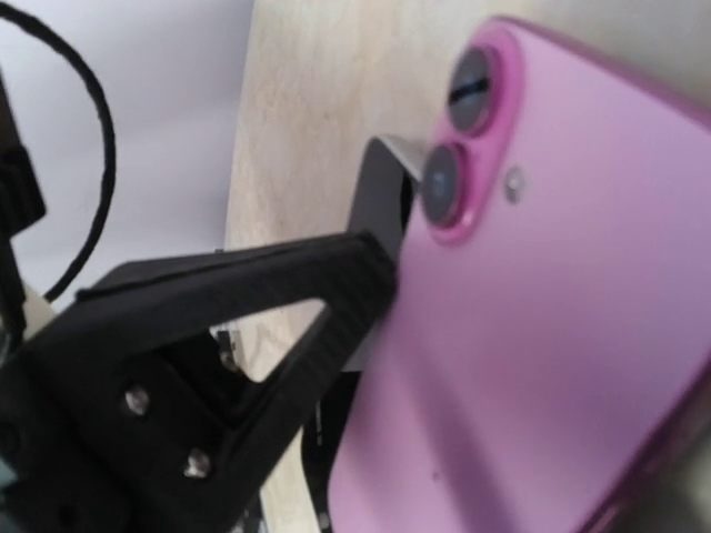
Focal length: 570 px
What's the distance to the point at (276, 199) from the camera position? approximately 32.7 centimetres
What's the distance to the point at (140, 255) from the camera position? approximately 58.3 centimetres
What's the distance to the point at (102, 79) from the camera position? approximately 47.5 centimetres
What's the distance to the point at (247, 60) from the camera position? approximately 44.7 centimetres
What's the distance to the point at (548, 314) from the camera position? approximately 7.3 centimetres
